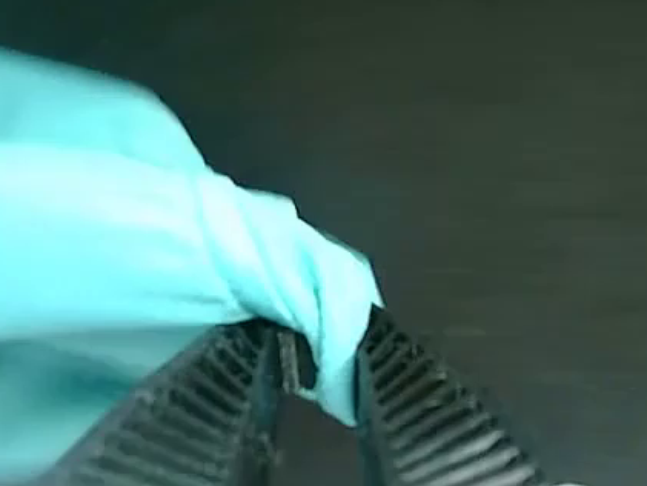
camera depth of the spot at pixel (524, 349) ... 21.8 centimetres.
Euclidean the spot at pixel (524, 349)–the spot at pixel (630, 465) ... 4.9 centimetres.
range to the spot at pixel (529, 171) ... 21.6 centimetres.
the spot at pixel (550, 68) observed depth ... 21.4 centimetres.
distance camera to the spot at pixel (165, 45) ... 22.3 centimetres.
camera depth of the spot at pixel (630, 465) ... 21.7 centimetres.
depth to the spot at pixel (86, 452) ... 9.1 centimetres.
